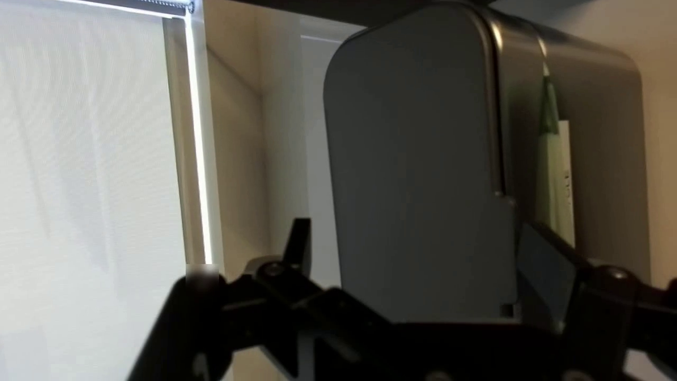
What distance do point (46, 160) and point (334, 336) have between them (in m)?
0.76

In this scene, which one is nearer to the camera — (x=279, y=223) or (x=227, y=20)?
(x=227, y=20)

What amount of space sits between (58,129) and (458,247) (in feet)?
2.37

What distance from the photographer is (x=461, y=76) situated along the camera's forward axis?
0.18m

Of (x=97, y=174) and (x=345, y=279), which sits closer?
(x=345, y=279)

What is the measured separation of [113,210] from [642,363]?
786 mm

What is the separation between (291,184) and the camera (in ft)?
2.46

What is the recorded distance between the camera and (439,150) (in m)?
0.20

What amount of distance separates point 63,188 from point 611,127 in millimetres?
778

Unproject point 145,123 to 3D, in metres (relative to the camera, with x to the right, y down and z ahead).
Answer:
(-0.370, -0.131, 0.735)

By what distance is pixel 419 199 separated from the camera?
0.687 ft

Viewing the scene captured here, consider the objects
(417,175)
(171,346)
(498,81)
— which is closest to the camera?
(171,346)

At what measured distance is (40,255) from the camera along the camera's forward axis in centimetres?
66.0

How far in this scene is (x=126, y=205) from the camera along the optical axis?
0.73 metres

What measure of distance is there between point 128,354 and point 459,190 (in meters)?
0.81

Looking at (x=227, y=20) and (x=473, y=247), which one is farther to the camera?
(x=227, y=20)

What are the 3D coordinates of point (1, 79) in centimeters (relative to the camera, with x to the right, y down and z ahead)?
(-53.3, -17.8, 61.0)

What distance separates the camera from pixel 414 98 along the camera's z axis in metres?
0.20

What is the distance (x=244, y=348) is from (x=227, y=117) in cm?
68.0

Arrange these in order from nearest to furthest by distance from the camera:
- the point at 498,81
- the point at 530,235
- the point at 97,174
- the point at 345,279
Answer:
the point at 530,235 → the point at 498,81 → the point at 345,279 → the point at 97,174

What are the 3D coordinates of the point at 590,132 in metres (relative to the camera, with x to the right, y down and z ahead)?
(0.151, -0.036, 0.235)

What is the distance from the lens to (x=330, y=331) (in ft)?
0.28

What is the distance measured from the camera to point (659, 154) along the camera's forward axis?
0.985 ft
